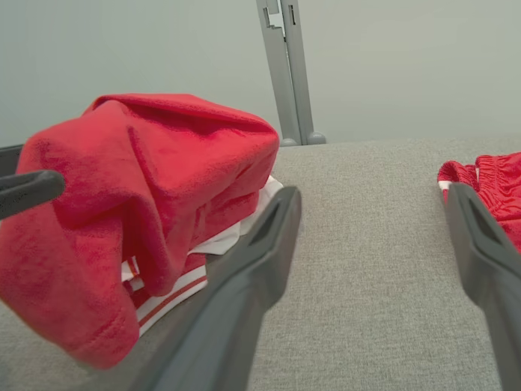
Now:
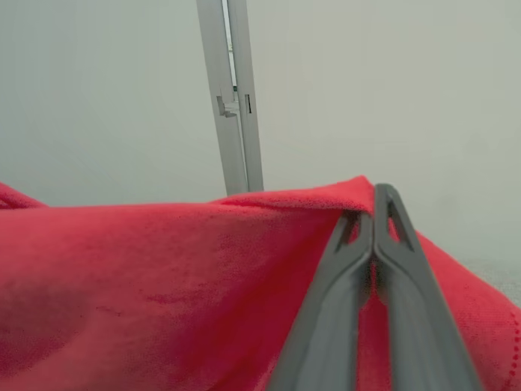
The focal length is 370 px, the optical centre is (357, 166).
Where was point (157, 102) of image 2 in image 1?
[207, 20]
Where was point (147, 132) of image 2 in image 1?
[199, 51]
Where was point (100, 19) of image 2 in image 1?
out of view
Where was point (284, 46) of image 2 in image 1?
out of view
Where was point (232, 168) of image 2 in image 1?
[280, 82]
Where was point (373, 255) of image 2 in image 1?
on the gripper
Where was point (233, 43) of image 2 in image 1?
out of view
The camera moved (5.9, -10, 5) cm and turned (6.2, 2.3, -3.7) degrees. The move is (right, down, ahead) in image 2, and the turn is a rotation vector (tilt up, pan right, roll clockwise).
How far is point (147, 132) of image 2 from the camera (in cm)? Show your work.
Match in image 1: (199, 51)
Lens distortion: small
Corrected for the turn = (199, 51) rotated by (-6.2, -2.3, 3.7) degrees = (192, 82)
Parallax in y = 82 - 132 = -50 px
Pixels from centre = 82 - 166 = -84 px
Depth = (focal length * move down - pixels from centre * move ahead) / parallax = (370 * (-10) - (-84) * 5) / (-50) = (-3700 - (-420)) / (-50) = -3280 / (-50) = 65.6 cm
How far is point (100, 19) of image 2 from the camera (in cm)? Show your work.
Match in image 1: out of view, so can't triangulate
Depth by eye ~ 57.3 cm
